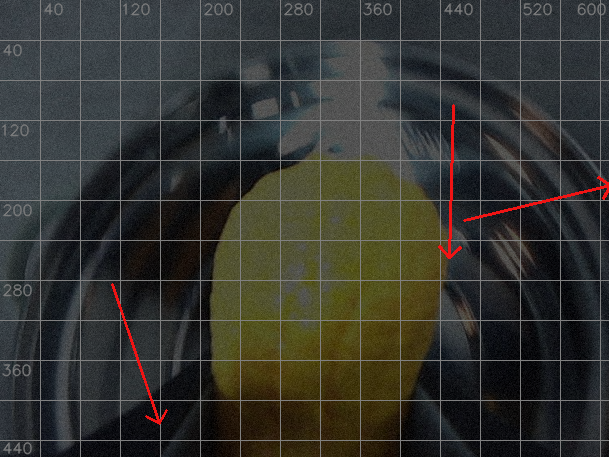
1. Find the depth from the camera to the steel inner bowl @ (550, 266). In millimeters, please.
212
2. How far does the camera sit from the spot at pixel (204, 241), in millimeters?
275
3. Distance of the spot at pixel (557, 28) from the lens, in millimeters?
357
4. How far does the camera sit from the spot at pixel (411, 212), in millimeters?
94
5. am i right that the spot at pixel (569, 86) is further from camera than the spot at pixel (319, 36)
No.
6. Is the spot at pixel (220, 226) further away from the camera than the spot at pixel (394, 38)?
No.
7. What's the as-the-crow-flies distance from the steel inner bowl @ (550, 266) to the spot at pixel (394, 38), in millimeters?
240
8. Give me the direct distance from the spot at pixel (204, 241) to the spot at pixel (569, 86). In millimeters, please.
241
